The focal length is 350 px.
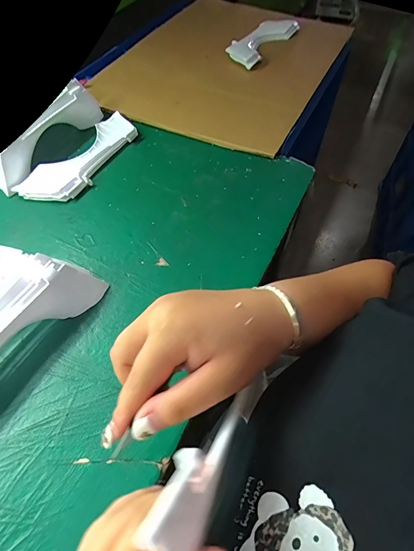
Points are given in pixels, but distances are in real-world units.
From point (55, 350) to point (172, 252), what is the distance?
204 mm

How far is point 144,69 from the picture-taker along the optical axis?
795 millimetres

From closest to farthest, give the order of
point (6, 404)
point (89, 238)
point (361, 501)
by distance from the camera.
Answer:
point (361, 501) < point (6, 404) < point (89, 238)

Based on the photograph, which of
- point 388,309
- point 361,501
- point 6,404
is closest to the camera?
point 361,501

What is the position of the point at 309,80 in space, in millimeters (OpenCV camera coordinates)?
(221, -419, 747)

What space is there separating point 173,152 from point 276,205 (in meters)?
0.222

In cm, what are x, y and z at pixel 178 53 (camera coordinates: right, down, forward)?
(-7.0, -53.8, 84.4)

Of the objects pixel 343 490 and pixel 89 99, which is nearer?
pixel 343 490

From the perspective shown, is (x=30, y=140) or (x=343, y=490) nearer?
(x=343, y=490)

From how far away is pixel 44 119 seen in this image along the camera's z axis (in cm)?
58.9

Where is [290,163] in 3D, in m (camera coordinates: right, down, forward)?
(0.147, -0.197, 0.612)

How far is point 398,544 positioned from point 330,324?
0.132 m

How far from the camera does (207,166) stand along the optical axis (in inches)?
24.33

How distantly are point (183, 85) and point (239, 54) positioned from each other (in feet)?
0.493

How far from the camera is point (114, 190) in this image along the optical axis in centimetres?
58.7

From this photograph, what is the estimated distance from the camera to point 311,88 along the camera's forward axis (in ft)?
2.387

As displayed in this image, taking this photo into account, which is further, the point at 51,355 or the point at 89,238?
the point at 89,238

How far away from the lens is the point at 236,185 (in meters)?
0.584

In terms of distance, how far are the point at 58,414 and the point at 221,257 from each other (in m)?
0.289

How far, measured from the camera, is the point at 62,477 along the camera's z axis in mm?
354

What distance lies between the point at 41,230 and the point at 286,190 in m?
0.394

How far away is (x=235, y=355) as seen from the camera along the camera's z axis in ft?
0.690

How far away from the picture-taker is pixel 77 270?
44.1 centimetres
